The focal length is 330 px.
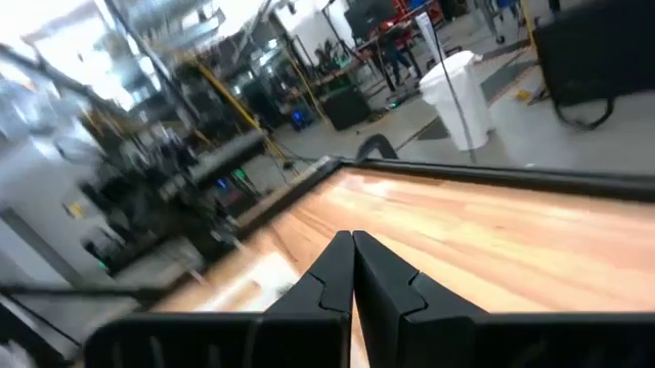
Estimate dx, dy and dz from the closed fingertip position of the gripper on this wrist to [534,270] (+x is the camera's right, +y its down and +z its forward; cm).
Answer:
(17.5, 5.6, 18.3)

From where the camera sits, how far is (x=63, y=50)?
3597 millimetres

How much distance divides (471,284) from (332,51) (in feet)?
17.06

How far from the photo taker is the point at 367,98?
5.01m

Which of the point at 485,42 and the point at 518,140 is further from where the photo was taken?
the point at 485,42

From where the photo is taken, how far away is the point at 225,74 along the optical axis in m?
5.22

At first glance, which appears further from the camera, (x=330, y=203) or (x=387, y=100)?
(x=387, y=100)

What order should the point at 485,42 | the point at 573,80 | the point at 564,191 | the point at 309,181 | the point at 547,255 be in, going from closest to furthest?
the point at 547,255, the point at 564,191, the point at 309,181, the point at 573,80, the point at 485,42

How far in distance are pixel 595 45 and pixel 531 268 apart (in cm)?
210.9

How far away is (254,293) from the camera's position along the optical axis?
1.379ft

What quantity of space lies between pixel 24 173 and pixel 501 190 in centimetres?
558.2

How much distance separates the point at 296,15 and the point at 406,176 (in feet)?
16.84

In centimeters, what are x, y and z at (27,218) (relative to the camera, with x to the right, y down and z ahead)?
(-386.0, 41.1, 426.4)

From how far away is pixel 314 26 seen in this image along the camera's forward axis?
501.2 centimetres

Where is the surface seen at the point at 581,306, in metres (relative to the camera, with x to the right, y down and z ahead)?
(0.192, 0.090, 0.247)

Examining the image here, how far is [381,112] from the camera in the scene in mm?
4615

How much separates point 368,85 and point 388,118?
3.804 feet

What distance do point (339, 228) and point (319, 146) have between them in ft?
14.03

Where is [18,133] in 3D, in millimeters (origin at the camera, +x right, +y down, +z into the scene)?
(-3887, -674, 4182)

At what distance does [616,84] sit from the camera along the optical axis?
5.985 ft

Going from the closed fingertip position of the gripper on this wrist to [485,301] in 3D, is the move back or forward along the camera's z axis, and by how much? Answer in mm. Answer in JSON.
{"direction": "forward", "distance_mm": 184}

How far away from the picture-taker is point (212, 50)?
5.08 meters

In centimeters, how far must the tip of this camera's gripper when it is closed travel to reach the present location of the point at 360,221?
43.8

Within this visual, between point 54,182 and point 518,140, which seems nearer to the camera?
point 518,140

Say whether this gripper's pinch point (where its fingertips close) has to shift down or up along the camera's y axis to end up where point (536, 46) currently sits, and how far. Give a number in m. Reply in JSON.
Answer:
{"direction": "up", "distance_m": 0.838}

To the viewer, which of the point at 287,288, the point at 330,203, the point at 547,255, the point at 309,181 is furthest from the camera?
the point at 309,181

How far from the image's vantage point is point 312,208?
709mm
